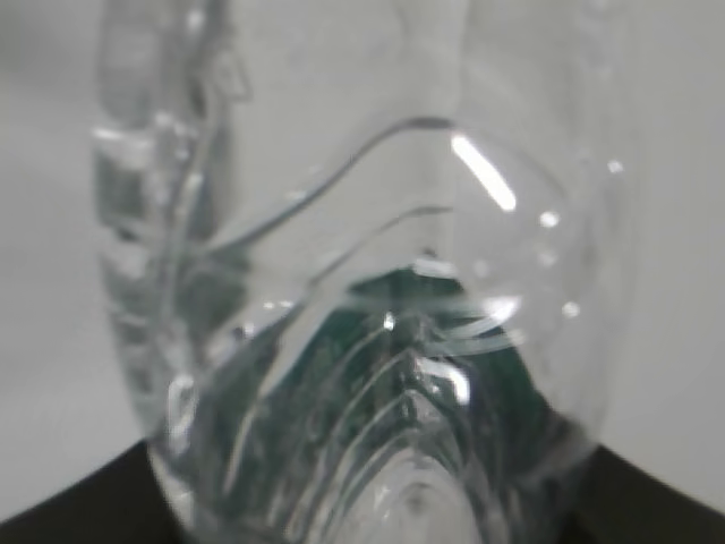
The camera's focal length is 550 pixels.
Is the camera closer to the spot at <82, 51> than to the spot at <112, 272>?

Yes

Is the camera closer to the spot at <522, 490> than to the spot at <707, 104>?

Yes

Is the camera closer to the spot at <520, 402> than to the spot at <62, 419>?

Yes

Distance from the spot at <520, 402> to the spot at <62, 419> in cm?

27.5 centimeters

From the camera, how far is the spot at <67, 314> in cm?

27.7 centimeters

